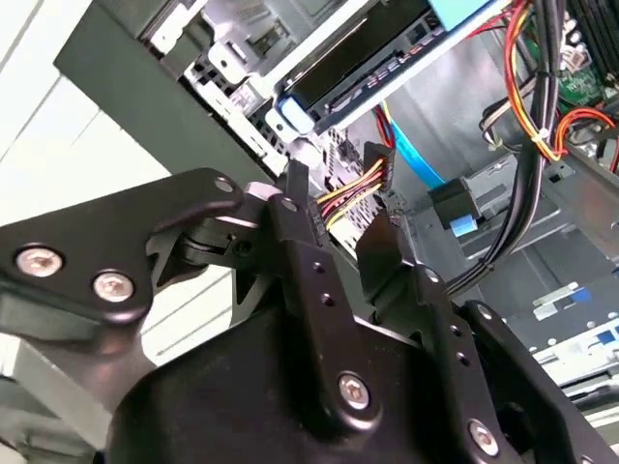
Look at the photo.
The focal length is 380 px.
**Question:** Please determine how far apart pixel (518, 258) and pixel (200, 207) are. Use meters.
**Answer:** 0.228 meters

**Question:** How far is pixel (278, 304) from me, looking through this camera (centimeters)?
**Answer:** 8.4 centimeters

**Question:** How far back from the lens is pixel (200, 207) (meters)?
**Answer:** 0.094 meters

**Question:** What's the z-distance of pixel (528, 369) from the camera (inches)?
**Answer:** 3.7 inches

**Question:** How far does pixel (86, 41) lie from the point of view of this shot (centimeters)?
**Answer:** 14.7 centimeters

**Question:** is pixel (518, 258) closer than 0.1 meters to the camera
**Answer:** no

